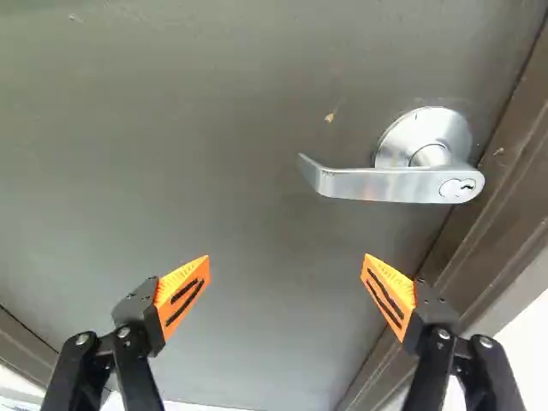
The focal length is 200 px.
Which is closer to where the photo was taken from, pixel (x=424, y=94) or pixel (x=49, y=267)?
pixel (x=424, y=94)
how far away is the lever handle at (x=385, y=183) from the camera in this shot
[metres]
0.151
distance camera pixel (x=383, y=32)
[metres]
0.153
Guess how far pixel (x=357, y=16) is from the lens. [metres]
0.149
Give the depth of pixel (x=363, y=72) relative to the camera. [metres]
0.168
